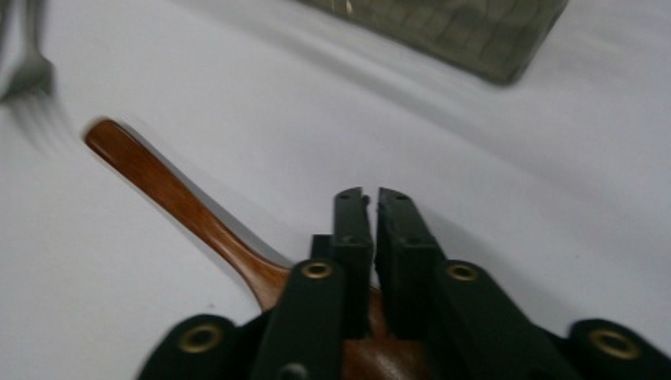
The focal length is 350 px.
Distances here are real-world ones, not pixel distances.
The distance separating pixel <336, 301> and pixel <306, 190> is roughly 3.1 inches.
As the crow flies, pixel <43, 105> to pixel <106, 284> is 4.0 inches.
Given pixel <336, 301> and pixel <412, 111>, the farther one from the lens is pixel <412, 111>.
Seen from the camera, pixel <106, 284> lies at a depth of 5.1 inches.
